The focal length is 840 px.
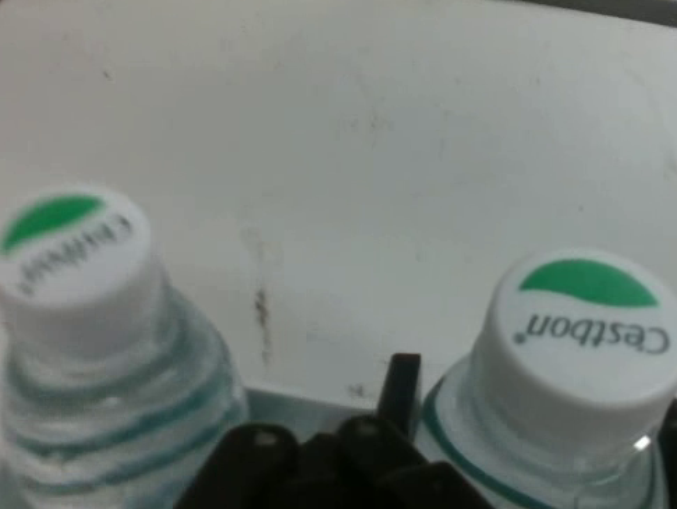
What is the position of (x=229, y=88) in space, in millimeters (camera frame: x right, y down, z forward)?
(-62, -94, 481)

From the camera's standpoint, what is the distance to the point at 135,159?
44.3 centimetres

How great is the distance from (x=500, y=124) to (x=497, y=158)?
2.8cm

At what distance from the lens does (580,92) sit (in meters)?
0.491

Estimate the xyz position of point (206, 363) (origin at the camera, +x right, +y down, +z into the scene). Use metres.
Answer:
(-0.030, 0.025, 0.196)

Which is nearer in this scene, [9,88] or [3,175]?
[3,175]

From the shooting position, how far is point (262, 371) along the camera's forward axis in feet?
1.197

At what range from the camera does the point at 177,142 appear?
45.1 cm

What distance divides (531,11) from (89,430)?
0.445 metres

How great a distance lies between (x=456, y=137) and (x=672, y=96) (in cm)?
13.8

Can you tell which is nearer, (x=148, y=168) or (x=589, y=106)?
(x=148, y=168)

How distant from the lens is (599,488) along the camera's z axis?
0.143 metres

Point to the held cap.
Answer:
(578, 332)

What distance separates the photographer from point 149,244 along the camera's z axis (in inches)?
6.45

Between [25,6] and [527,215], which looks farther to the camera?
[25,6]

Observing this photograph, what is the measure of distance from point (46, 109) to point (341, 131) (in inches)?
6.27

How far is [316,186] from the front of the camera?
435 millimetres

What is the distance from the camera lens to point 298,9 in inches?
20.98
